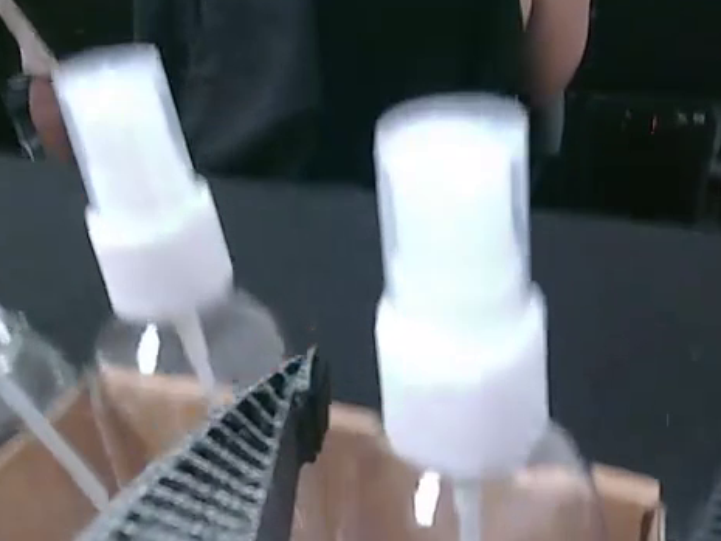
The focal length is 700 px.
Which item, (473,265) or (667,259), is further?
(667,259)

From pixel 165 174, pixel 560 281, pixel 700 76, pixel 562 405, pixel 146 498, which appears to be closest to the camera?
pixel 146 498

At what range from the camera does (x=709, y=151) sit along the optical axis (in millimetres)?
1616

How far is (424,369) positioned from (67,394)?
0.277ft

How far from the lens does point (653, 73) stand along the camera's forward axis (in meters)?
1.594

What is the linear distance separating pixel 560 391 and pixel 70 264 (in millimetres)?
265

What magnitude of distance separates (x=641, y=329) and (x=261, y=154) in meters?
0.320

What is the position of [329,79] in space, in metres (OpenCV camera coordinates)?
(-0.023, -0.144, 0.531)

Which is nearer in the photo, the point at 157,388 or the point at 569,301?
the point at 157,388

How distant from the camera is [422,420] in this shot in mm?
103

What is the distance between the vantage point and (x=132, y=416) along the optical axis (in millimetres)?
144

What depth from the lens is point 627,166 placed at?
5.596 ft

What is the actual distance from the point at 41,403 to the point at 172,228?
4.9 centimetres

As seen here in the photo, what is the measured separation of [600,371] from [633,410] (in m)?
0.021

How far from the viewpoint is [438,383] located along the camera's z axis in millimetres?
99

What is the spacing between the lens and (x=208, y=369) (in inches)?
5.47

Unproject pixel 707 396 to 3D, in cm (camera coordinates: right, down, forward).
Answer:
(12.1, 4.4, 24.2)

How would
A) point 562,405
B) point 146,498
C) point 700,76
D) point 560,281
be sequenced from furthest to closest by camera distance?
1. point 700,76
2. point 560,281
3. point 562,405
4. point 146,498

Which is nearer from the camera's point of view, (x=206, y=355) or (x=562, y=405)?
(x=206, y=355)

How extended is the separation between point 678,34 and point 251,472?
66.73 inches

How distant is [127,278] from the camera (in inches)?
5.03

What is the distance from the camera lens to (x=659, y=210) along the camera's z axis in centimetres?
173.8

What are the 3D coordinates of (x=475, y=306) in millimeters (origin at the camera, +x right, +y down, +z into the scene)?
(16, 5, 95)
